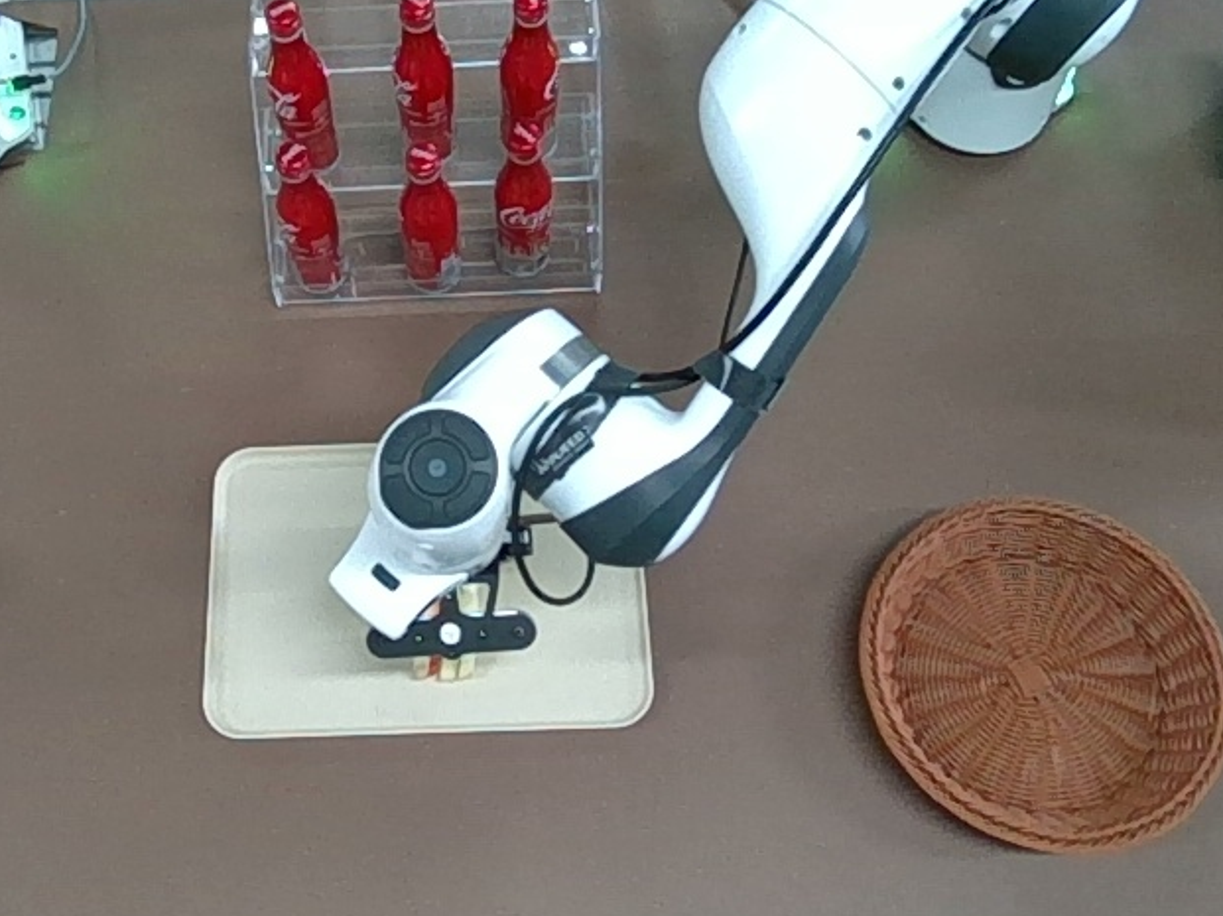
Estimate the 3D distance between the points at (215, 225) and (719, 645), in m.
0.63
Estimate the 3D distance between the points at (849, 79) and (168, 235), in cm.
76.9
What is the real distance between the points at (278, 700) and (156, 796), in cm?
12.5
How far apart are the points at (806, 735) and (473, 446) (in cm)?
49.4
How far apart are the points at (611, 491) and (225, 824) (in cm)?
48.7
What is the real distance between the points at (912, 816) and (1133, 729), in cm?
18.7
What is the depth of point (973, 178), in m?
1.26
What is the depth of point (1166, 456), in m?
1.14
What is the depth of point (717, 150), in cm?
72.7
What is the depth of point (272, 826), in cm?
105.3
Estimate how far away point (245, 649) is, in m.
1.11
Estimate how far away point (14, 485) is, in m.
1.18
